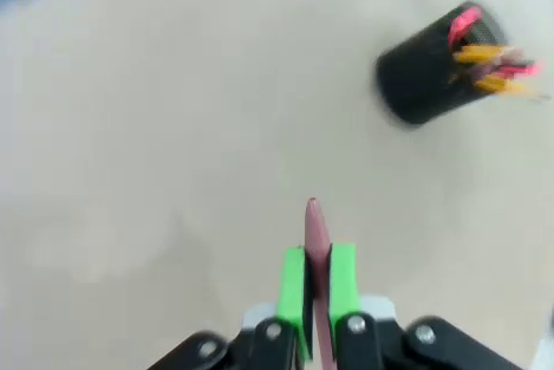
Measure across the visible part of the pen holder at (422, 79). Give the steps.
Physical size ≈ 7.3 cm
Edge pixels: (421, 31), (466, 103)
Apparent size = √((466 − 421)² + (103 − 31)²) = 85 px
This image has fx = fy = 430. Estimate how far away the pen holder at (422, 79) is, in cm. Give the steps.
Distance = focal length × physical size ÷ apparent size = 430 × 7.3 ÷ 85 = 36.9 cm
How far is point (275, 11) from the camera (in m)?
0.35
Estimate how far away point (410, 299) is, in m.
0.36
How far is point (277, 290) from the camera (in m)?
0.30
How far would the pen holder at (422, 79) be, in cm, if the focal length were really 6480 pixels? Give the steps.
Distance = focal length × physical size ÷ apparent size = 6480 × 7.3 ÷ 85 = 556.5 cm
